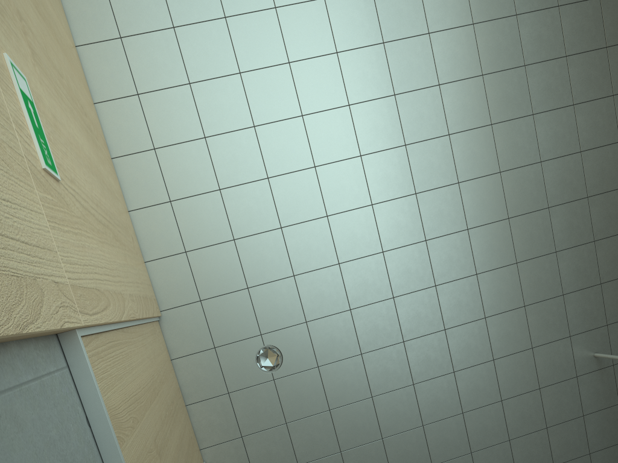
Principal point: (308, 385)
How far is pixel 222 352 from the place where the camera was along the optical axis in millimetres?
3455

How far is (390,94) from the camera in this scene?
3.40 meters

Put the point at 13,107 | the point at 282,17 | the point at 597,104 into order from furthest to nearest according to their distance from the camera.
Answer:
1. the point at 597,104
2. the point at 282,17
3. the point at 13,107

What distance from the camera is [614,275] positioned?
12.8 feet

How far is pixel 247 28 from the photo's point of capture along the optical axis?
3.19 m

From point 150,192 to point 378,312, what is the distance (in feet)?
5.53

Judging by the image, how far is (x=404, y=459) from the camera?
381 centimetres

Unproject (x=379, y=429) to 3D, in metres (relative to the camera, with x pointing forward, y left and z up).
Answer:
(3.74, -0.51, -0.33)

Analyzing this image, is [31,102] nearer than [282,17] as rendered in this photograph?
Yes

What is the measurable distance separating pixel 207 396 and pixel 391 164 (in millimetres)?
2012

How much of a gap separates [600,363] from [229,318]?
287 cm

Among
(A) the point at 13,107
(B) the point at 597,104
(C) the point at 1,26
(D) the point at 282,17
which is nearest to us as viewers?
(A) the point at 13,107

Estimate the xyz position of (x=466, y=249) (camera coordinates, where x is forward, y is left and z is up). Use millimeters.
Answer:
(3654, -1125, 963)

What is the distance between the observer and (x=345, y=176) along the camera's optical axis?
3431mm

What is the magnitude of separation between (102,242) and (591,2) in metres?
3.80

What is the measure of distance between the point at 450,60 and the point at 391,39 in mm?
429

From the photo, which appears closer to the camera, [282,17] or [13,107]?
[13,107]

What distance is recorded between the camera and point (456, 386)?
12.4 ft

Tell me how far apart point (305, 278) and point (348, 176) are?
0.73m

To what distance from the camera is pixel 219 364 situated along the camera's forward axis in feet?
11.4

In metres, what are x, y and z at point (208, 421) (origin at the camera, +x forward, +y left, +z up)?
(3.50, 0.69, -0.25)

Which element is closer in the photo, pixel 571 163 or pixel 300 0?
pixel 300 0

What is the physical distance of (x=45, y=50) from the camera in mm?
2014
